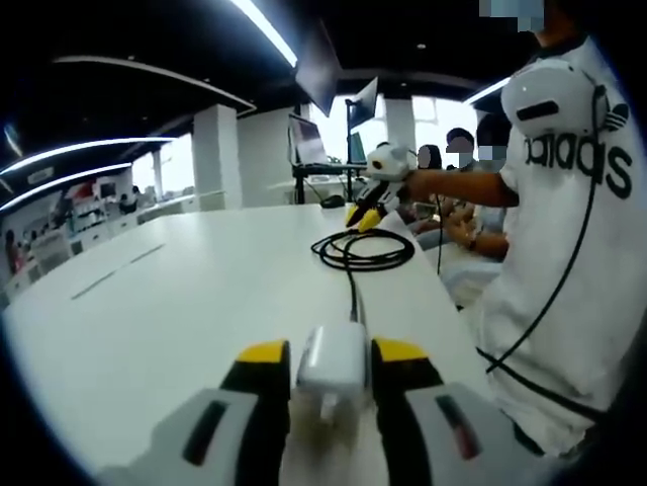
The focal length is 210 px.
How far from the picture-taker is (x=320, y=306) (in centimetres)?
19.8

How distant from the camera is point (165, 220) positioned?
0.843 m

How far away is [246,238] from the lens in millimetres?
430

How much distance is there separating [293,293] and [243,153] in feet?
17.809

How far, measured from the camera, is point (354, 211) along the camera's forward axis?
1.362ft

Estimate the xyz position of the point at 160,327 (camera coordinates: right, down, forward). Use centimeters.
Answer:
(-17.2, 8.7, 15.5)

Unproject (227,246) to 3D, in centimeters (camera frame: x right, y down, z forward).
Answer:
(-19.4, 0.8, 38.4)

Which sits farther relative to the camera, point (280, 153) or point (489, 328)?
point (280, 153)

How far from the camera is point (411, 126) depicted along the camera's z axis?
402.8cm

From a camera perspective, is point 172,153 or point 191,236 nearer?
point 191,236

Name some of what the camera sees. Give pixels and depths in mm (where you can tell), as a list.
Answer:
- black cable (363, 248)
- white printed T-shirt (566, 252)
- charger adapter (332, 370): 85 mm
- broad white table (182, 293): 221 mm

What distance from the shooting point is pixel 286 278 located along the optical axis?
25.4 centimetres

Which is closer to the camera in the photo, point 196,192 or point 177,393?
point 177,393

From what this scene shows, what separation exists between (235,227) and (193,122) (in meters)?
5.188

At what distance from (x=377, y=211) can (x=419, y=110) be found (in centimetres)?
496.5

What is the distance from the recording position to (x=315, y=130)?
1.010 metres

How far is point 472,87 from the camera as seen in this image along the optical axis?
2667 millimetres

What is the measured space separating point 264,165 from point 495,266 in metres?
5.108
